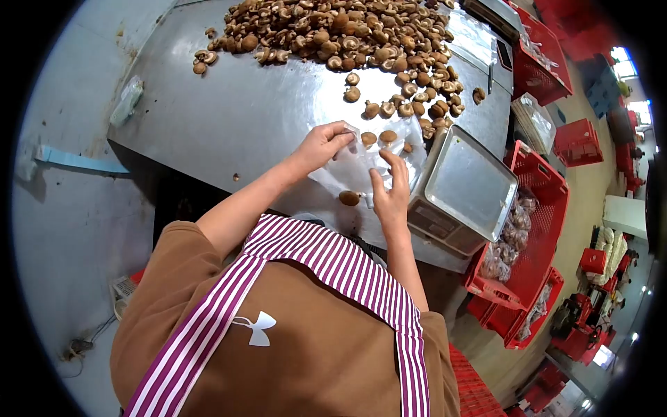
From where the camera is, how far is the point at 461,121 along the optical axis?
61.1 centimetres

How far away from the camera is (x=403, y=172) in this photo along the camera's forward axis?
15.29 inches

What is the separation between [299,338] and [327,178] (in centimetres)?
47.3

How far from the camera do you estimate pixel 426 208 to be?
0.556m

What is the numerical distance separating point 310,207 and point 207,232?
0.357 m

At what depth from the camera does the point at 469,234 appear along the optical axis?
0.599 metres

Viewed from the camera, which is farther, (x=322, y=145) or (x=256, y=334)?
(x=322, y=145)

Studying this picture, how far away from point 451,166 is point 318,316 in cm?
51.0

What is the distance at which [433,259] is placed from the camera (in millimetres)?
670

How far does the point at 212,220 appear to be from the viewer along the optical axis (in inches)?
12.02

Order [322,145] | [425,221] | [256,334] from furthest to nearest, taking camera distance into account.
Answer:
[425,221]
[322,145]
[256,334]

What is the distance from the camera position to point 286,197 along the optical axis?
0.624m

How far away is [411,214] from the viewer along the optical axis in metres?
0.589

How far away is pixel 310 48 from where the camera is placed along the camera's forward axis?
21.16 inches

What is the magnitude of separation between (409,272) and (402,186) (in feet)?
0.544

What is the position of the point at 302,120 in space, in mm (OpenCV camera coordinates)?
(-105, -255, 584)

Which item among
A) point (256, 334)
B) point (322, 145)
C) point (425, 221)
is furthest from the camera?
point (425, 221)

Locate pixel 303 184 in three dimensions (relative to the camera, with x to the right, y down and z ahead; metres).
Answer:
(-0.103, -0.069, 0.615)

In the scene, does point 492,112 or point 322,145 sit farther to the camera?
point 492,112

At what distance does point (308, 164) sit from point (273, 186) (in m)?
0.070

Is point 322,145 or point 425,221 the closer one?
point 322,145

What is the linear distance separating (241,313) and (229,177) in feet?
1.735

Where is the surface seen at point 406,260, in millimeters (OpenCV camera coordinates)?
(132, 102, 391)
